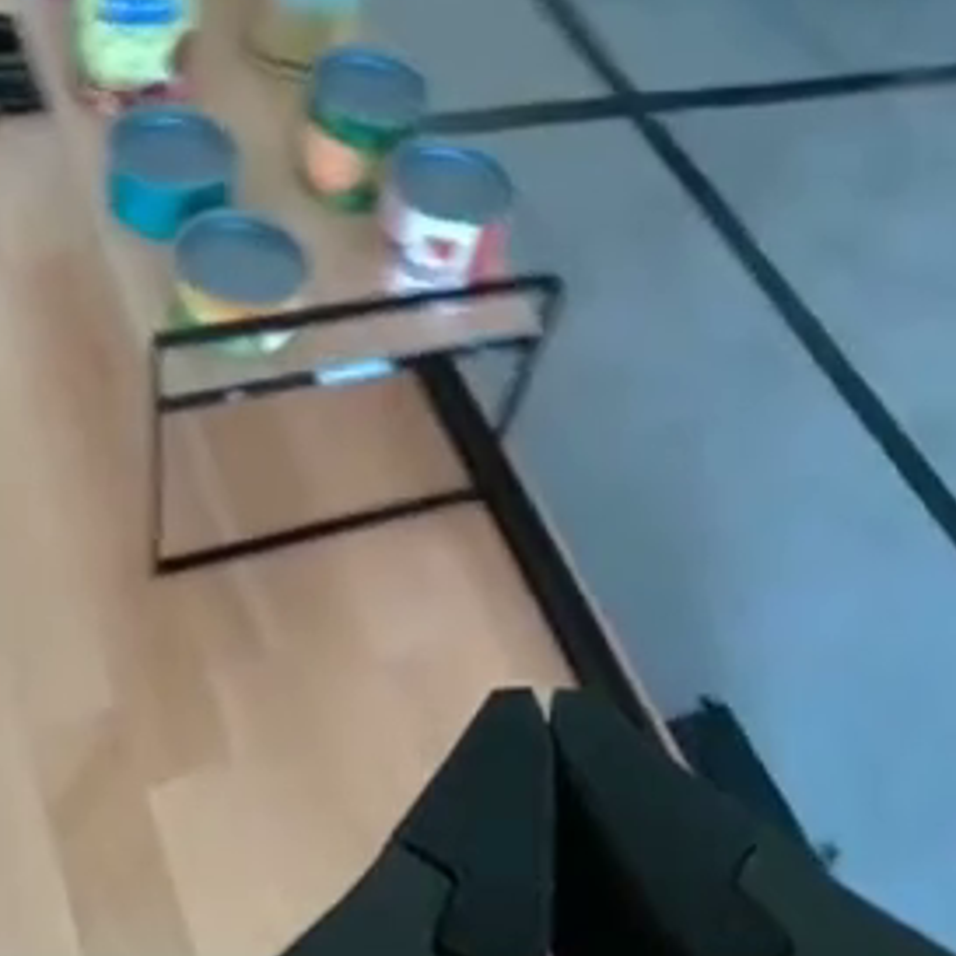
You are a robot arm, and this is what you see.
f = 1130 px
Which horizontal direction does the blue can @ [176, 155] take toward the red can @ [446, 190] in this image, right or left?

right

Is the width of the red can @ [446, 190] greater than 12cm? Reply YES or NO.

NO

